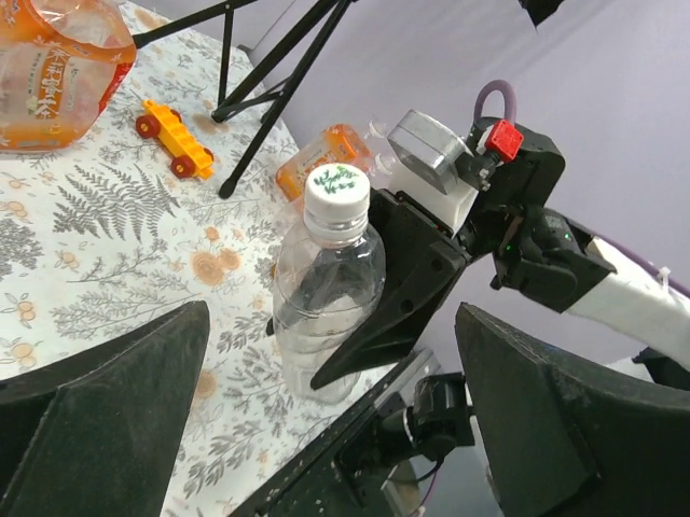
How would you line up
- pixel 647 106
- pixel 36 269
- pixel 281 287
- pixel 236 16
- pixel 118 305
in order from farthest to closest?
pixel 236 16, pixel 647 106, pixel 118 305, pixel 36 269, pixel 281 287

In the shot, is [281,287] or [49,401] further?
[281,287]

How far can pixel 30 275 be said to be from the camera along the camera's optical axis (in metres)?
0.345

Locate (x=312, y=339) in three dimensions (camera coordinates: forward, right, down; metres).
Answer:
(0.247, -0.014, 0.045)

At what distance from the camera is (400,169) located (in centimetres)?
28.7

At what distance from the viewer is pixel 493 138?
0.771ft

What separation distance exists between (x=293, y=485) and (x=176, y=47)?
0.675 m

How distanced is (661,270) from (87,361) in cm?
46.9

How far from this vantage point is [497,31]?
692 millimetres

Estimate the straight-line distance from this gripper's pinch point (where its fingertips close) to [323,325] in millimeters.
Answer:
90

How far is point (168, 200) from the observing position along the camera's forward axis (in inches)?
19.97

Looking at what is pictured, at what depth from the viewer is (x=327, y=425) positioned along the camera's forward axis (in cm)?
52.3

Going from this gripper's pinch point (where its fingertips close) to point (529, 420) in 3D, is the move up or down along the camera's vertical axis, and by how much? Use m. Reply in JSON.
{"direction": "down", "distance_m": 0.018}

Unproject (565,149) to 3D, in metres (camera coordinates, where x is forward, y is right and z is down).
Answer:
(0.664, 0.362, -0.179)

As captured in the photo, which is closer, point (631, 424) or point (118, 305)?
point (631, 424)

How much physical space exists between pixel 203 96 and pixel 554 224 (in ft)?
1.857

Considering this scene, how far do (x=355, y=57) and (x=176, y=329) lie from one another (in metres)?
0.816

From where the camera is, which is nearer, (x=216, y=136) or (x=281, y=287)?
(x=281, y=287)

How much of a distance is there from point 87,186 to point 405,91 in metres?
0.572

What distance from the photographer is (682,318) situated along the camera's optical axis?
36.9 cm

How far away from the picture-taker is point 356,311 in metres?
0.237

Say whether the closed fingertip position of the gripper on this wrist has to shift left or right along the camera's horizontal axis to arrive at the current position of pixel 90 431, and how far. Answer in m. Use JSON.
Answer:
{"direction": "left", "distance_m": 0.045}

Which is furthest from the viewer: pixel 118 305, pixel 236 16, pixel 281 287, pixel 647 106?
pixel 236 16

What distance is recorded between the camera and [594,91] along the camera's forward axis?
0.636 m

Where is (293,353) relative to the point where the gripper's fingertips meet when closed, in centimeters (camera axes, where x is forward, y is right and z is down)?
(11.4, -2.5, 3.9)

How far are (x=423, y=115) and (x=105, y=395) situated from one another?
216 millimetres

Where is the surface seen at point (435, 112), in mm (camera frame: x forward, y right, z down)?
(758, 177, -270)
